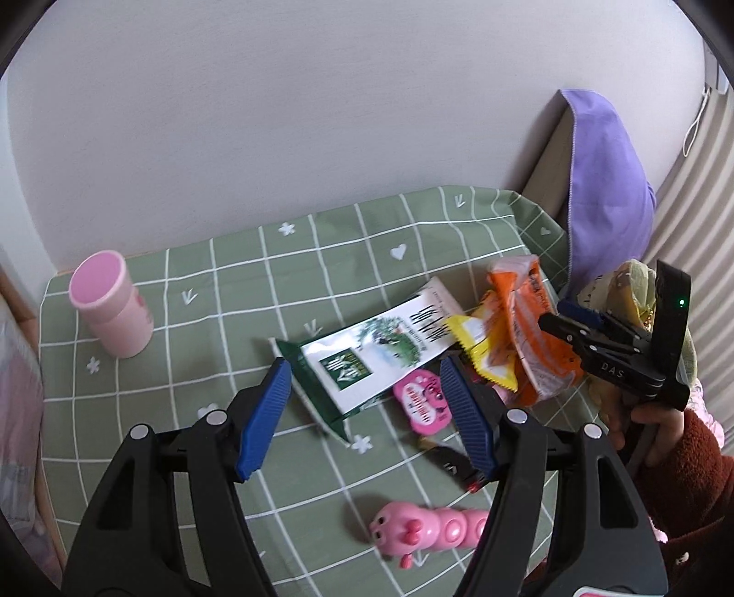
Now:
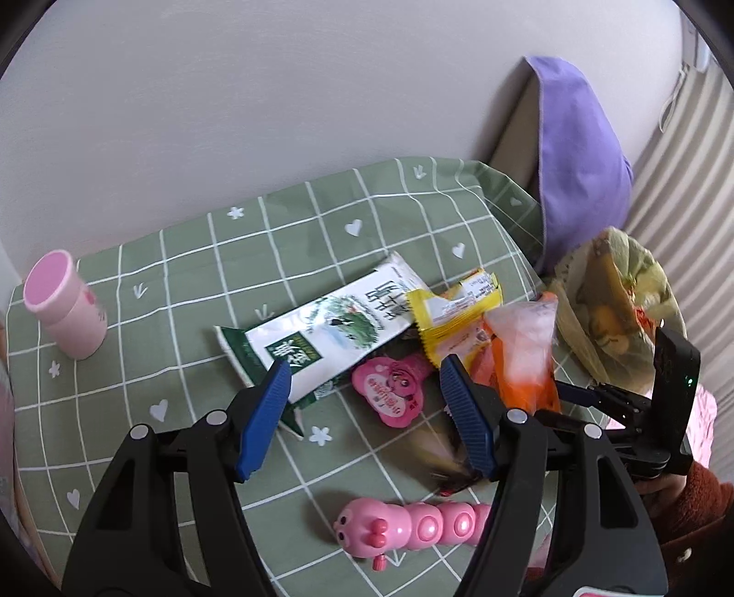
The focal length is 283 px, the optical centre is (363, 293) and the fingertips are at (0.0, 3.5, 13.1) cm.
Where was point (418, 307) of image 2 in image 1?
[457, 329]
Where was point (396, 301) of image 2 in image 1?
[436, 324]
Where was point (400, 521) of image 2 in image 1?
[431, 523]
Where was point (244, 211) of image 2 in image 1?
[295, 228]
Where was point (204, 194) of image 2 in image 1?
[254, 207]
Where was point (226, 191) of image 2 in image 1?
[275, 206]
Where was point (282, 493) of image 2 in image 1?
[324, 495]
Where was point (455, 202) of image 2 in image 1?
[490, 231]
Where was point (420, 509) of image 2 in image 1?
[447, 513]
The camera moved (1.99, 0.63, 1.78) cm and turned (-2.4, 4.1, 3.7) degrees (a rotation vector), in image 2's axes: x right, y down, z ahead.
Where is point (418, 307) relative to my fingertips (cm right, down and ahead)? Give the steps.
Match in image 1: (457, 329)
Lens distortion: too large to triangulate
Depth ~ 18.9 cm
Right of the camera = (x - centre x) * depth / focal length = (418 - 363) * 18.9 / 283 = 3.7 cm
Down from the camera = (y - centre y) * depth / focal length = (307 - 293) * 18.9 / 283 = 0.9 cm
From the fingertips = (right, down, depth) - fingertips = (3.7, 0.9, 18.9) - (0.0, 3.5, 13.1) = (3.7, -2.6, 5.8) cm
Would closing now pinch that exact spot? no
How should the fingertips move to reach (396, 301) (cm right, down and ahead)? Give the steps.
Match in image 1: (436, 324)
Lens distortion: too large to triangulate
Depth ~ 21.0 cm
Right of the camera = (x - centre x) * depth / focal length = (396 - 363) * 21.0 / 283 = 2.4 cm
Down from the camera = (y - centre y) * depth / focal length = (301 - 293) * 21.0 / 283 = 0.6 cm
From the fingertips = (right, down, depth) - fingertips = (2.4, 0.6, 21.0) - (0.0, 3.5, 13.1) = (2.4, -2.9, 7.9) cm
Would closing now pinch that exact spot? no
